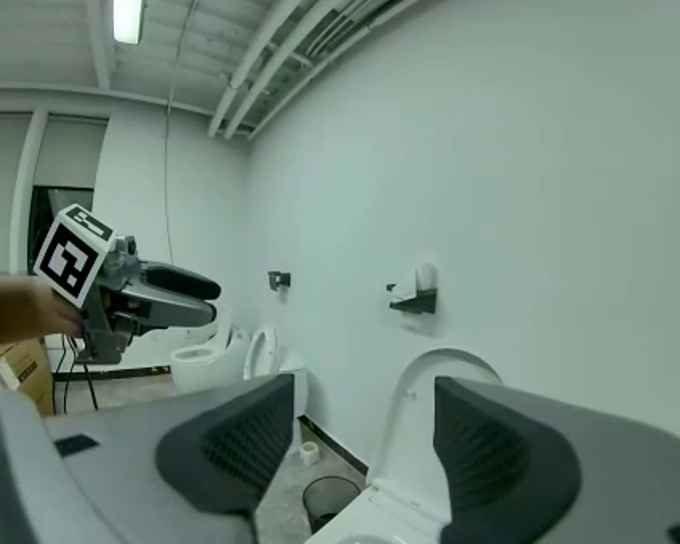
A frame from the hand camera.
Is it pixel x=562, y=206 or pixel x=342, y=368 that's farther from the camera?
pixel x=342, y=368
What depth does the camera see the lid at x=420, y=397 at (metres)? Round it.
0.66 m
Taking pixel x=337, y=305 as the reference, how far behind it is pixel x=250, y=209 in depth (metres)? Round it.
1.13 m
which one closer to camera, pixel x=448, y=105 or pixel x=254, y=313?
pixel x=448, y=105
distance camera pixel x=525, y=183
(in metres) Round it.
0.59 m
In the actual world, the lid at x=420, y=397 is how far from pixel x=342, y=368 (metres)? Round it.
0.70 m
